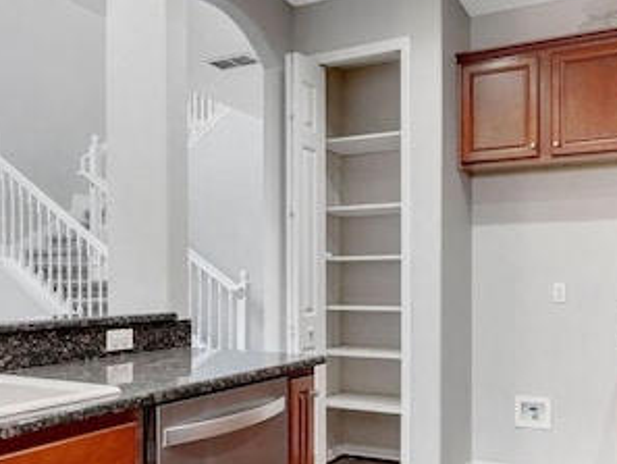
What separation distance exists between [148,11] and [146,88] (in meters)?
0.30

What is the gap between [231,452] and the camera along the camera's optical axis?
1.87m

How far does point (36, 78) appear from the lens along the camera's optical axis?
6537 millimetres

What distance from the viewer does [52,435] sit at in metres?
1.43

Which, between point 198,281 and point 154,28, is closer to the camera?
point 154,28

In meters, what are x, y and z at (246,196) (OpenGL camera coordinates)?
(-0.54, 0.29, -6.07)

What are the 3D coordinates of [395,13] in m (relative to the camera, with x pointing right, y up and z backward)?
(0.49, 1.18, -3.81)

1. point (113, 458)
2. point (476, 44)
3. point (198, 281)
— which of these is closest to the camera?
point (113, 458)

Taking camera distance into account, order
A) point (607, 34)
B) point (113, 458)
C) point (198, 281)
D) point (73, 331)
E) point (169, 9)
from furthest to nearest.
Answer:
point (198, 281) → point (607, 34) → point (169, 9) → point (73, 331) → point (113, 458)

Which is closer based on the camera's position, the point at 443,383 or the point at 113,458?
the point at 113,458

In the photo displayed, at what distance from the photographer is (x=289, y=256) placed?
12.6ft

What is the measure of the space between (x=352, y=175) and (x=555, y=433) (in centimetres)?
208

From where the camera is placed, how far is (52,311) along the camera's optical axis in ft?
16.5

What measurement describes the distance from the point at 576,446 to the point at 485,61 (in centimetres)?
224

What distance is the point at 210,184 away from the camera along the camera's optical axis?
247 inches

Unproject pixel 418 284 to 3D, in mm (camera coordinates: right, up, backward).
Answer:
(604, -289, -3594)

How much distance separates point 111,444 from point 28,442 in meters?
0.22

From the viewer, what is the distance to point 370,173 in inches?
175

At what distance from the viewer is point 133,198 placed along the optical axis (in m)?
2.81

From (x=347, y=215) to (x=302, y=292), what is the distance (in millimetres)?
793

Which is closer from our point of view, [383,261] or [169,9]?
[169,9]

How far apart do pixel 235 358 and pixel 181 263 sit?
0.64m

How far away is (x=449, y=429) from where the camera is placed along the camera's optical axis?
11.7ft
